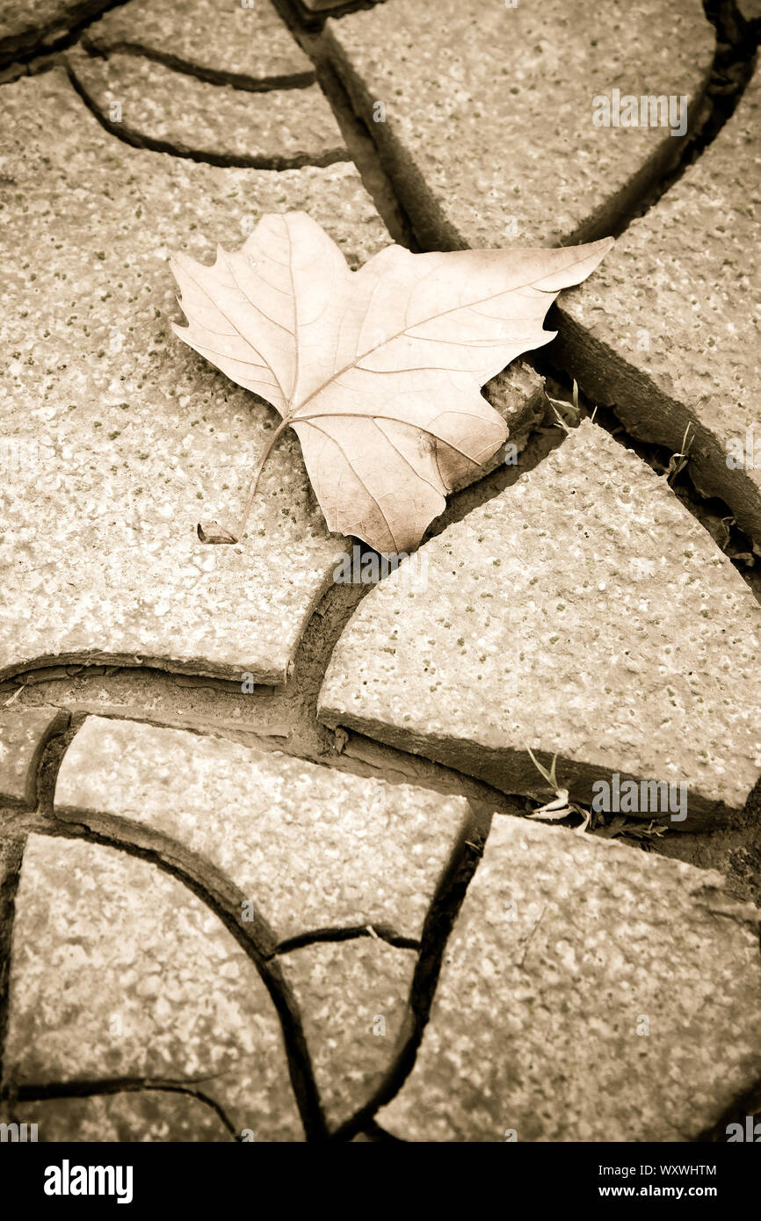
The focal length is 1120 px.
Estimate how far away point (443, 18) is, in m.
0.482
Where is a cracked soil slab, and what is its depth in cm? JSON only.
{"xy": [270, 823], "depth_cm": 36.7}
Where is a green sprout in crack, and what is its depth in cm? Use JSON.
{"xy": [589, 814], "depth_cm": 38.3}
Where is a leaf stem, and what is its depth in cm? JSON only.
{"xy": [257, 473], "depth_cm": 40.5}
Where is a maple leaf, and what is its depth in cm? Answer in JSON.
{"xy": [373, 359], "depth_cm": 39.4}
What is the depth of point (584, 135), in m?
0.464
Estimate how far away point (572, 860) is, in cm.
36.7
